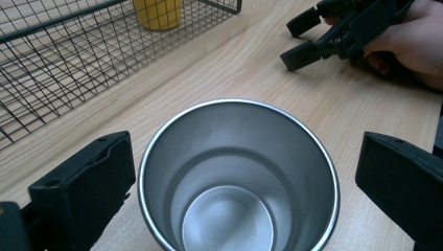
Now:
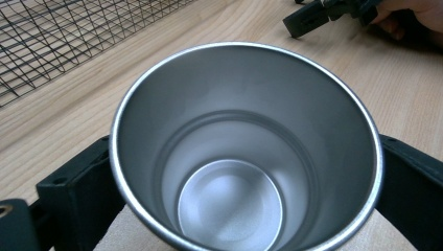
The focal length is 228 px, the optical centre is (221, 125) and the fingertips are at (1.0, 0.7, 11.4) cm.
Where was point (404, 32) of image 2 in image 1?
[389, 68]
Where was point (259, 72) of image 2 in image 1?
[252, 121]
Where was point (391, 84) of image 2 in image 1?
[376, 116]
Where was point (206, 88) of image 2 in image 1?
[209, 132]
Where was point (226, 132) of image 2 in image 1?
[225, 164]
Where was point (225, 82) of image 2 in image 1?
[224, 127]
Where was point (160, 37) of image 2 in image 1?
[169, 68]
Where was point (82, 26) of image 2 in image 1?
[99, 58]
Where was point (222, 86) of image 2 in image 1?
[222, 130]
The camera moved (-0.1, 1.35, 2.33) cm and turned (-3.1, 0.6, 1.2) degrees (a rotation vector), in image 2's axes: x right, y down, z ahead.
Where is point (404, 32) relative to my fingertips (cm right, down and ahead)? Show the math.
In image 1: (389, 68)
Lens distortion: small
With the camera's turn undone = (389, 68) rotated by (3.1, -0.6, -1.2) degrees = (387, 52)
Shift in y = 52 - 32 = 20 px
Pixels from centre = 52 - 125 = -73 px
Depth = (focal length * move down - pixels from centre * move ahead) / shift = (228 * 1.35 - (-73) * 2.33) / 20 = (307.8 - (-170.09)) / 20 = 477.89 / 20 = 23.9 cm
Right of the camera ~ 19.5 cm
Down from the camera ~ -9.9 cm
From the fingertips = (right, down, depth) - fingertips = (19.5, -9.9, 23.9) - (1.0, 0.7, 11.4) = (18.5, -10.6, 12.5) cm
Would the fingertips close on that exact spot? no
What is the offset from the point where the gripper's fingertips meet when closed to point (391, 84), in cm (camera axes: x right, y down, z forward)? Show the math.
In image 1: (376, 116)
Lens distortion: small
With the camera's turn undone = (376, 116) rotated by (3.1, -0.6, -1.2) degrees = (373, 100)
Shift in x = 373 - 391 = -18 px
Pixels from centre = 373 - 221 = 152 px
Depth = (focal length * move right - pixels from centre * move ahead) / shift = (228 * (-0.1) - 152 * 2.33) / (-18) = (-22.8 - 354.16) / (-18) = -376.96 / (-18) = 20.9 cm
Right of the camera ~ 15.8 cm
Down from the camera ~ -3.9 cm
From the fingertips = (right, down, depth) - fingertips = (15.8, -3.9, 20.9) - (1.0, 0.7, 11.4) = (14.8, -4.6, 9.5) cm
Would the fingertips close on that exact spot? no
